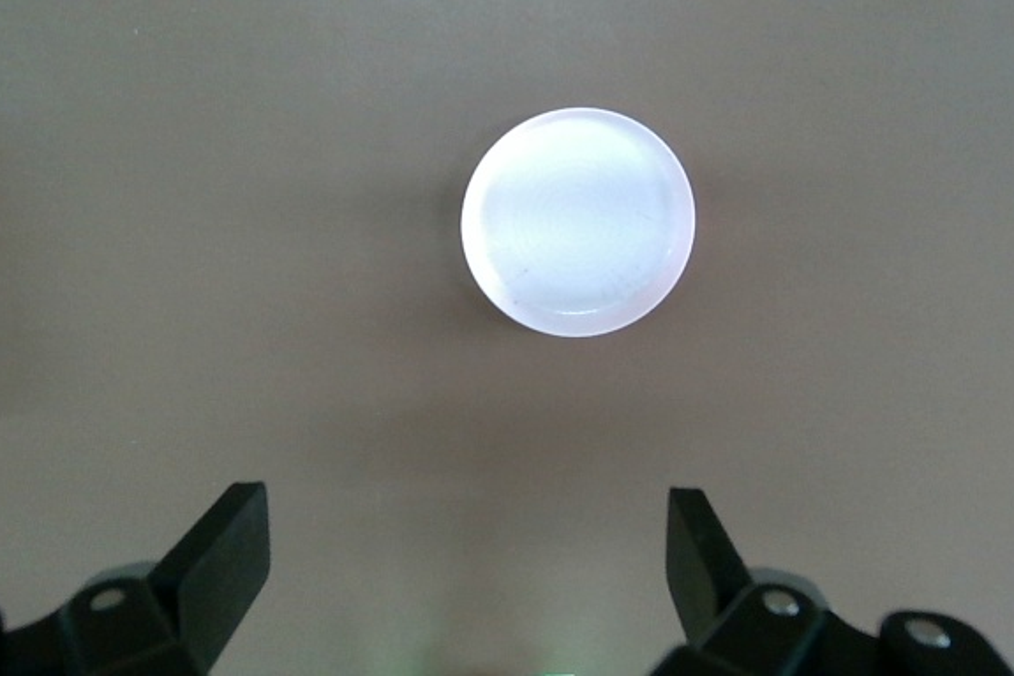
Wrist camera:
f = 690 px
Please work out how wide the white plate seen at (x=579, y=219) is. I need it in meters. Reply in plain English.
Approximately 0.186 m.
